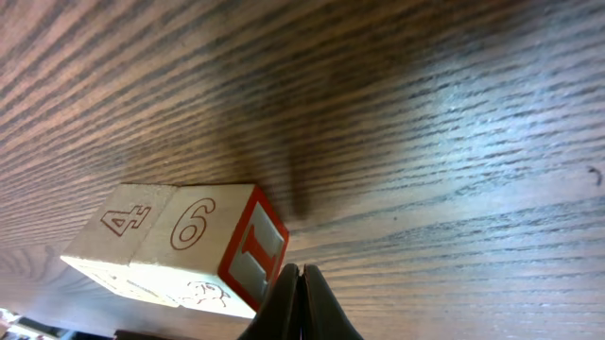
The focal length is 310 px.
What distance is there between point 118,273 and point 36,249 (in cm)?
18.3

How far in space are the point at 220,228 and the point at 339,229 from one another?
0.126 feet

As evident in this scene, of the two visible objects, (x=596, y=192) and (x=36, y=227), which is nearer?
(x=596, y=192)

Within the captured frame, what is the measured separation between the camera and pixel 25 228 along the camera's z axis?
18.4 centimetres

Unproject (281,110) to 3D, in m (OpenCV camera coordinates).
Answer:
(-0.004, -0.013, 0.070)

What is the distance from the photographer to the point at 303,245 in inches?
4.45

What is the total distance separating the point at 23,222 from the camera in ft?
0.583

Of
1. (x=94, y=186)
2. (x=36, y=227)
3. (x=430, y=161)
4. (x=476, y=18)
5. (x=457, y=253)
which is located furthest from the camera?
(x=36, y=227)

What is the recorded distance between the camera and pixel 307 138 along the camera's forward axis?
0.074 meters

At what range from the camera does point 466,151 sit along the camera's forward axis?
0.065 m

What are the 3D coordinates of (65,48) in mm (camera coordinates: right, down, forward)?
(-56, -29, 72)

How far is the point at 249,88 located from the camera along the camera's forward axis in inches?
2.66

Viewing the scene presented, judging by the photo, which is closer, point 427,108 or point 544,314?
point 427,108

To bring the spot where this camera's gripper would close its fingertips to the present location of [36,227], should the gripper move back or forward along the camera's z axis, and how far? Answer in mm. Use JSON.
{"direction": "forward", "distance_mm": 83}

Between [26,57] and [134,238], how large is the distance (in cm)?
5.5

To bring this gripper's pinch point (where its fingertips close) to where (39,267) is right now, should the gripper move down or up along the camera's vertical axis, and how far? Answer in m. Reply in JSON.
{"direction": "down", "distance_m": 0.049}

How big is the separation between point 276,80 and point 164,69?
2.7 cm

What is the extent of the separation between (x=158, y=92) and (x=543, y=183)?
3.59 inches

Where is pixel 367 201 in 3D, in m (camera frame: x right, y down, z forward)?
(0.019, 0.009, 0.086)

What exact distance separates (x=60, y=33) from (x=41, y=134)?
5.1cm

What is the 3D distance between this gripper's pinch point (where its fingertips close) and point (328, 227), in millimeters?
19

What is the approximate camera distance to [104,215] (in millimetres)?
104

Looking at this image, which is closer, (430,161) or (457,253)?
(430,161)

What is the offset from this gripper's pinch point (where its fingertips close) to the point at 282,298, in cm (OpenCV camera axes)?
(-0.4, -0.5, -2.5)

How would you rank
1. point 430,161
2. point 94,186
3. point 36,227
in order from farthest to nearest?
point 36,227, point 94,186, point 430,161

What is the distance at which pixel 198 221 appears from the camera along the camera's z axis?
0.287 feet

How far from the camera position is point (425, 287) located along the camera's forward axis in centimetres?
11.4
